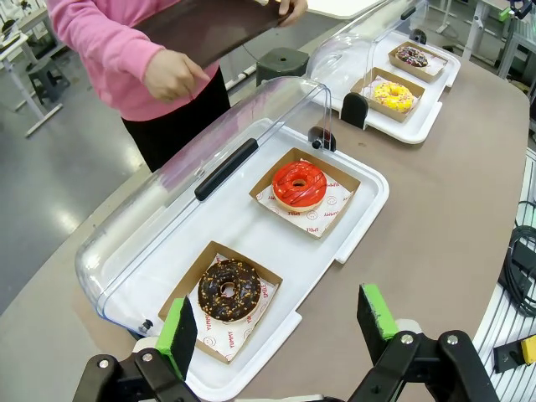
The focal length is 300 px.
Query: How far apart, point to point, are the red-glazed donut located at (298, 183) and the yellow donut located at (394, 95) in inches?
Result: 12.9 in
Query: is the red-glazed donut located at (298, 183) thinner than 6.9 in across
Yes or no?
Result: Yes
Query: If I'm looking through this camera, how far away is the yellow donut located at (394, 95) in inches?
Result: 24.1 in
